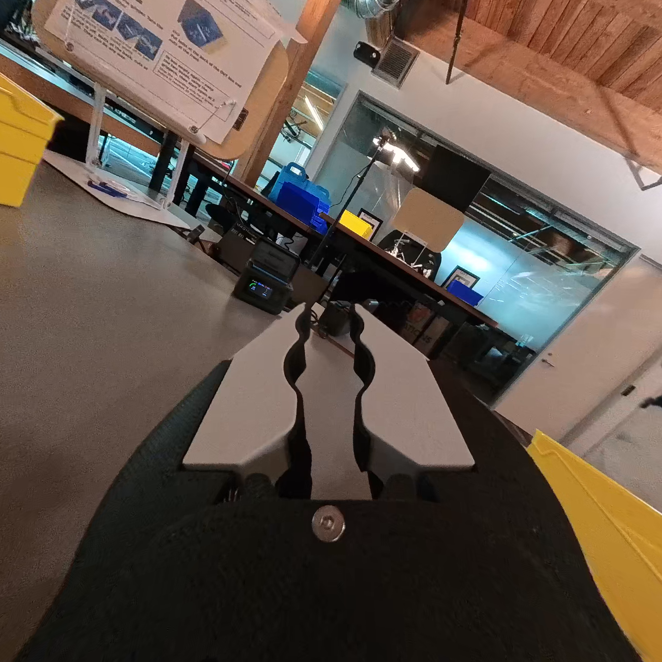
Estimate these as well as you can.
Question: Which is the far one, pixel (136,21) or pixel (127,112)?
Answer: Pixel (127,112).

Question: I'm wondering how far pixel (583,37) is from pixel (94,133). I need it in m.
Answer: Around 4.13 meters.

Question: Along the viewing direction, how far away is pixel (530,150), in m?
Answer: Around 3.13 meters.

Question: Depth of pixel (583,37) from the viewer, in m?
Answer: Around 2.54 meters.

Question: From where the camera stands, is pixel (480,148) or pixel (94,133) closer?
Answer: Pixel (94,133).

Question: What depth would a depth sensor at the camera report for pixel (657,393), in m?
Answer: Around 3.21 meters.

